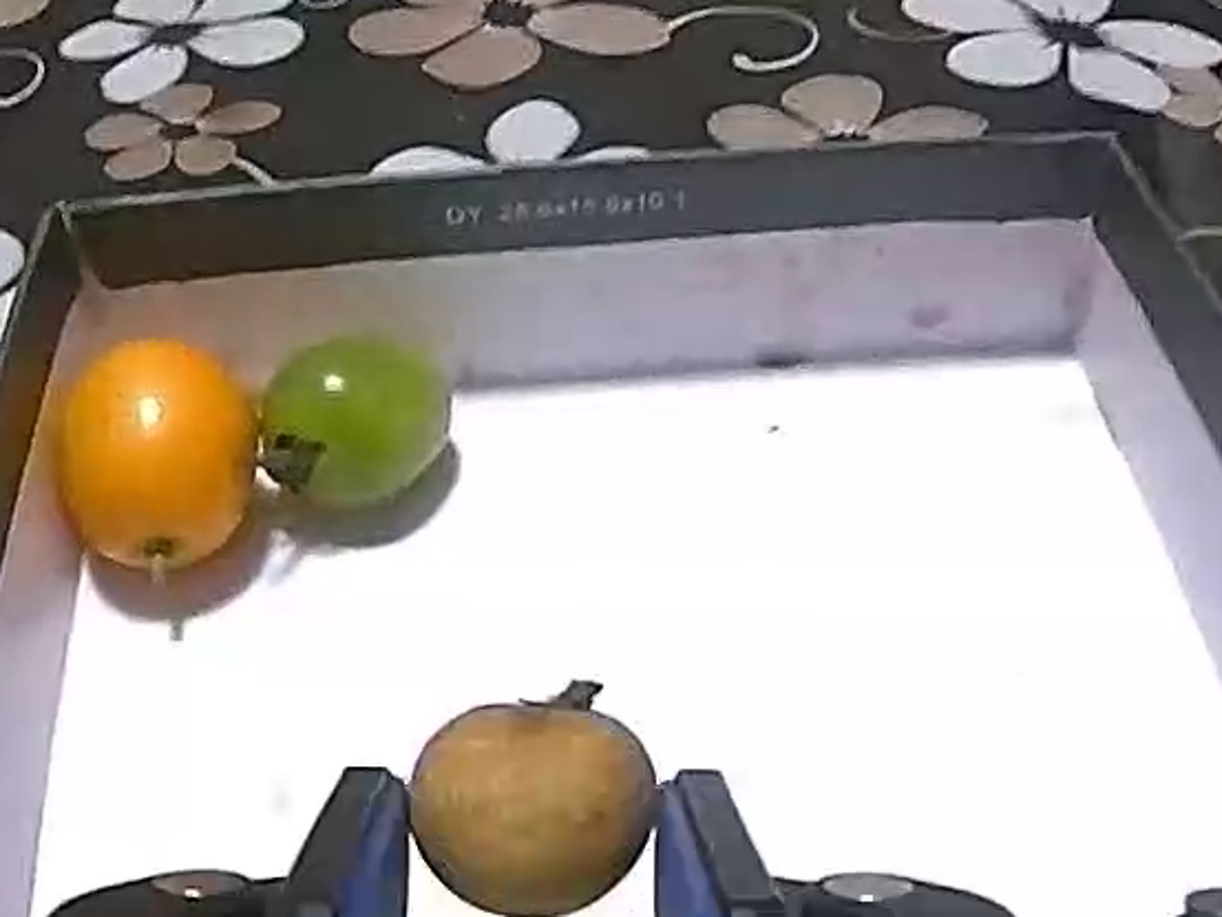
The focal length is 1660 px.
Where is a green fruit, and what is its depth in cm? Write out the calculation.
Position in the image: (359, 409)
Edges: (261, 424), (449, 424)
Span in pixels = 449 - 261 = 188 px
True span ≈ 2.8 cm
Depth = focal length × true span / span in pixels = 1660 × 2.8 / 188 = 24.7 cm
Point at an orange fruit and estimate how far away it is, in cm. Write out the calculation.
Position in the image: (151, 420)
Edges: (156, 341), (156, 571)
Span in pixels = 571 - 341 = 230 px
True span ≈ 3.4 cm
Depth = focal length × true span / span in pixels = 1660 × 3.4 / 230 = 24.5 cm
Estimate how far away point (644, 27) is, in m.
0.38
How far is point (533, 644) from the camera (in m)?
0.24
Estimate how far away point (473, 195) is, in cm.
25.8
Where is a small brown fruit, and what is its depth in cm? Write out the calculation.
Position in the image: (531, 798)
Edges: (510, 704), (559, 913)
Span in pixels = √((559 - 510)² + (913 - 704)²) = 215 px
True span ≈ 2.1 cm
Depth = focal length × true span / span in pixels = 1660 × 2.1 / 215 = 16.2 cm
